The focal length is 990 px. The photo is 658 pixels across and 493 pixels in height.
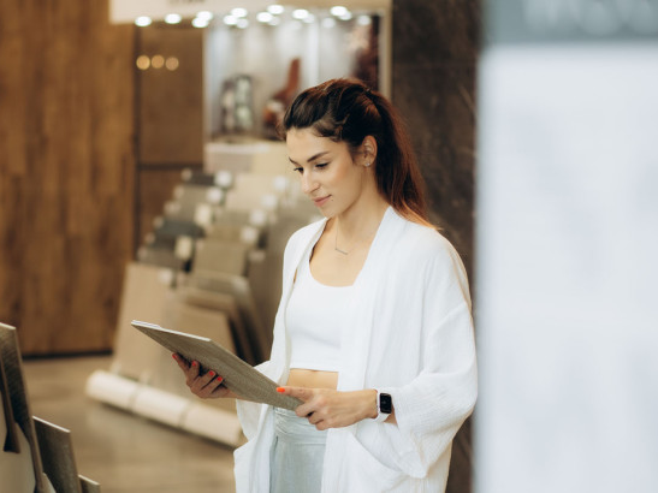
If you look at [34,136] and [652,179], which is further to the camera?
[34,136]

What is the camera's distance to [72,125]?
8.07 m

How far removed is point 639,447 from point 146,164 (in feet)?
19.0

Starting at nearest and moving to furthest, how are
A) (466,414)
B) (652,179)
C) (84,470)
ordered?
1. (466,414)
2. (652,179)
3. (84,470)

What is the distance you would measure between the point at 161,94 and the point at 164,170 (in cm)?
64

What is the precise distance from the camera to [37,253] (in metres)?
8.07

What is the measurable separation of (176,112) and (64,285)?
172cm

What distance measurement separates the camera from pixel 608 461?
3.49 m

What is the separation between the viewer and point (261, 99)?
7.70m

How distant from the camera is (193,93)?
8326 mm

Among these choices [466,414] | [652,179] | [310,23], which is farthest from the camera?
[310,23]

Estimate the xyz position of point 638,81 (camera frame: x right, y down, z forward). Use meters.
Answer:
(1.06, -0.57, 3.39)

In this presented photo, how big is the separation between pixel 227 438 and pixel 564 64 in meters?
3.05

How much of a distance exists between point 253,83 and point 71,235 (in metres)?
1.97

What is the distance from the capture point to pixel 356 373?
2.01 meters

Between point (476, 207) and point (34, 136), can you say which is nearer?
point (476, 207)

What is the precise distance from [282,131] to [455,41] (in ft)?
6.17

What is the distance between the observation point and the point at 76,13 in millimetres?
8020

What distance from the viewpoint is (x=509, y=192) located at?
3767 mm

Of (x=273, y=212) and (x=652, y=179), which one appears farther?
(x=273, y=212)

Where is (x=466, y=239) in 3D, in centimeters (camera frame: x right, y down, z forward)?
(54, -3, 389)

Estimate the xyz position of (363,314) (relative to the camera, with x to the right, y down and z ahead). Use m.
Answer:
(0.07, 0.14, 2.02)

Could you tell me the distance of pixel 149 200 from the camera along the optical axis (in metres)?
8.40
